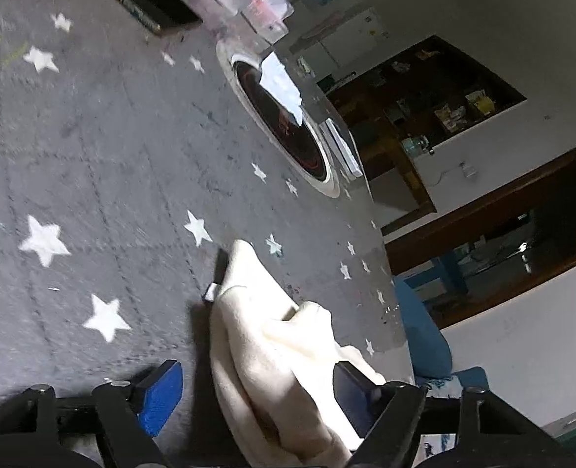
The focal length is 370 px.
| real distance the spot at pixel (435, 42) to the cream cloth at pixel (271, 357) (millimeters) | 5271 |
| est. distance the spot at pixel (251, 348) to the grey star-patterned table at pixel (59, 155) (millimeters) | 138 |
